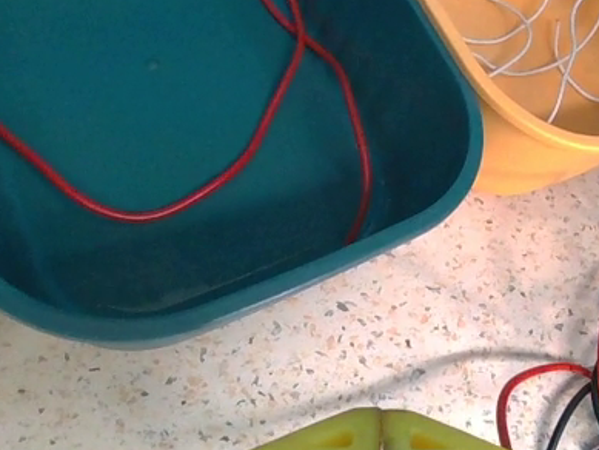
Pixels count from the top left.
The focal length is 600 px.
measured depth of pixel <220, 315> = 15.2 cm
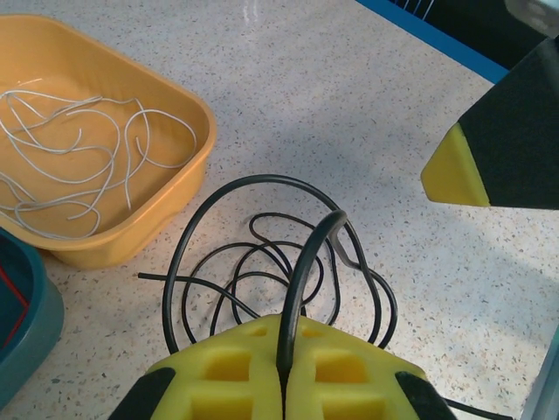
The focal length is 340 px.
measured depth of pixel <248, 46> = 43.0 cm
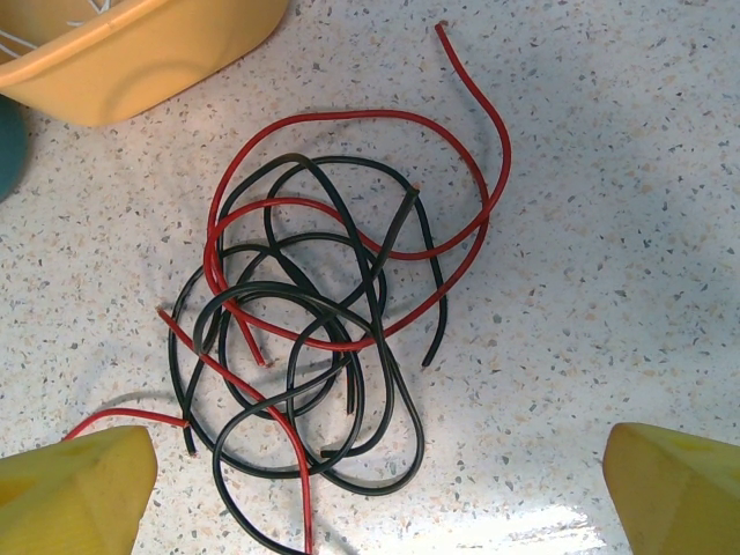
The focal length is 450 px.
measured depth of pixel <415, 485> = 18.9 cm
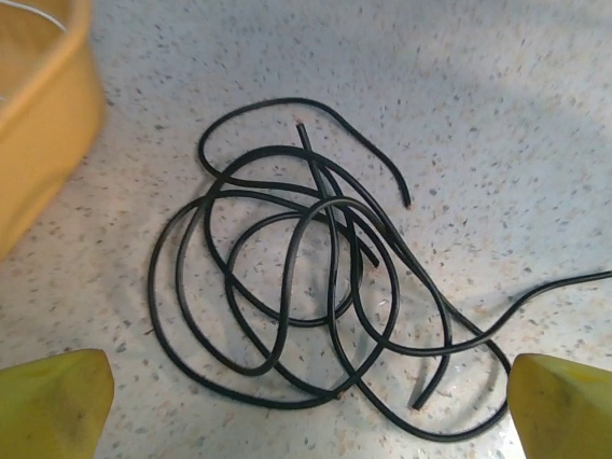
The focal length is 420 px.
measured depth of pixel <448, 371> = 17.6 cm
